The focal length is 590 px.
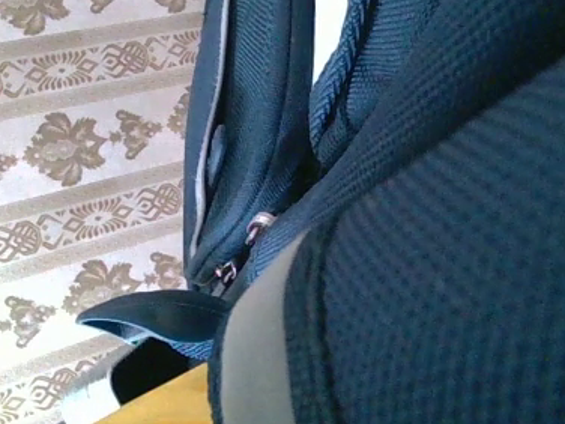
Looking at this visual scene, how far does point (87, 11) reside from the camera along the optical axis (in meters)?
0.526

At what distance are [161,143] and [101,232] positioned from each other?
10.2cm

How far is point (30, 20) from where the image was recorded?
506 millimetres

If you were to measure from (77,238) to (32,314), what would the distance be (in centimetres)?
7.8

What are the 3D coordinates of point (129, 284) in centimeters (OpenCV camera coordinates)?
(-14.7, 6.9, 56.6)

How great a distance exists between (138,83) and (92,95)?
46 mm

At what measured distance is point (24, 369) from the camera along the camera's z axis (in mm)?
532

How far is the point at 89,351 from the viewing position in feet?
1.825

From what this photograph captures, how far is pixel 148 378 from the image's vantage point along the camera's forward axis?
0.189 meters

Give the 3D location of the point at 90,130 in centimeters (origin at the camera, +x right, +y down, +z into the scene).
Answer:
(-17.9, -7.7, 53.8)

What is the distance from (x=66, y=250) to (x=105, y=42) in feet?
0.647

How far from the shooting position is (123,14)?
54.1 centimetres

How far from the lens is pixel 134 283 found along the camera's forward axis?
568mm

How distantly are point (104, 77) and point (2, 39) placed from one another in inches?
3.70

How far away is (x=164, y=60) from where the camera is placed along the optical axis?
56.1 centimetres

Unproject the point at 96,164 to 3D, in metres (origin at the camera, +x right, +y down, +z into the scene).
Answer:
(-0.174, -0.045, 0.543)

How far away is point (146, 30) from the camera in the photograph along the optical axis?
0.551 m

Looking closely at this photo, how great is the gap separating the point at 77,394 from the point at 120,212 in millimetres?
387
